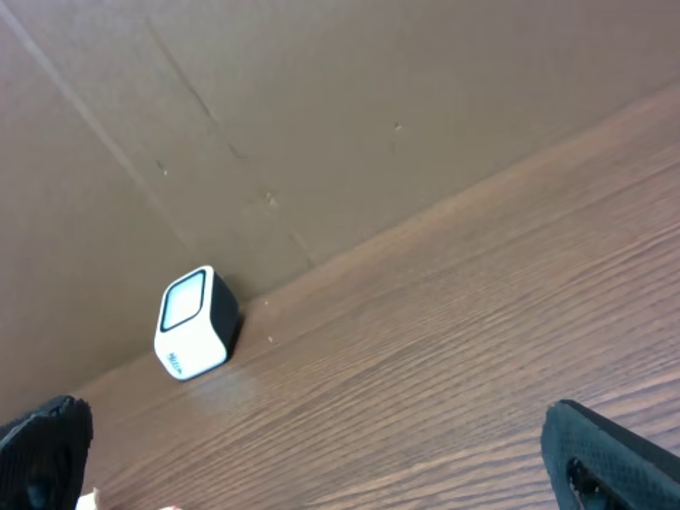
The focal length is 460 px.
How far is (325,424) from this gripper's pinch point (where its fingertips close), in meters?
0.31

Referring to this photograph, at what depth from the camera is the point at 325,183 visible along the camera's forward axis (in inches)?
24.01

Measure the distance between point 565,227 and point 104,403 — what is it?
2.161ft

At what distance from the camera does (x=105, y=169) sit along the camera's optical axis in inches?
24.22

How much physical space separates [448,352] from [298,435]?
144 mm

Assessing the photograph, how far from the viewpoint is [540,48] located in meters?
0.53

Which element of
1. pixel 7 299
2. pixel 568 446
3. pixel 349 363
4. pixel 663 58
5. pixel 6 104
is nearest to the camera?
pixel 568 446

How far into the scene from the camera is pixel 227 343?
22.42 inches

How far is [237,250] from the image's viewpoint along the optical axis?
66.5 centimetres

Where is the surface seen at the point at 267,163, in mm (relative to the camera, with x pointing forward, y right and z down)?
(601, -96, -120)

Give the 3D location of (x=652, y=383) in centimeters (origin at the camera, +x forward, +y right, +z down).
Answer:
(26.7, 17.9, 7.3)

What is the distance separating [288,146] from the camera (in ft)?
1.93

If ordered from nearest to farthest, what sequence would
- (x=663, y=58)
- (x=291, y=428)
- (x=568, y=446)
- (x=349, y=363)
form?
(x=568, y=446), (x=291, y=428), (x=349, y=363), (x=663, y=58)

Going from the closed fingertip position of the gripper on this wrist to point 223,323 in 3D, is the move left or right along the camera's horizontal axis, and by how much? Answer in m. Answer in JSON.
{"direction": "left", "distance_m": 0.146}

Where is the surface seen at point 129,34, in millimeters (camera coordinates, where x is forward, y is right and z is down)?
(535, -251, -263)

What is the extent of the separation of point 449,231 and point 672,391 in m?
0.30

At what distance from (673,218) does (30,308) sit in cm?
86.7

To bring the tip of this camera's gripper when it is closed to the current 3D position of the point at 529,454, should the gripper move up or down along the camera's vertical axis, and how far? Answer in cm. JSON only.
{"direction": "down", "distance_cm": 8.1}

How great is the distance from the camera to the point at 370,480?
312 millimetres

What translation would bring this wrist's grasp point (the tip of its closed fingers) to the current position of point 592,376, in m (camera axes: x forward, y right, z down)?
(0.195, 0.160, 0.041)

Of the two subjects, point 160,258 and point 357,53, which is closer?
point 357,53

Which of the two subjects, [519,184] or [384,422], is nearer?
[384,422]

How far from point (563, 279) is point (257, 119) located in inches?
15.61

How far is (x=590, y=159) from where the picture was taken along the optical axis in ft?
1.65

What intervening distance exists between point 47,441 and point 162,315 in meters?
0.56

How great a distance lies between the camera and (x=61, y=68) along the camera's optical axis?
1.822 ft

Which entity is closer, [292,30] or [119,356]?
[292,30]
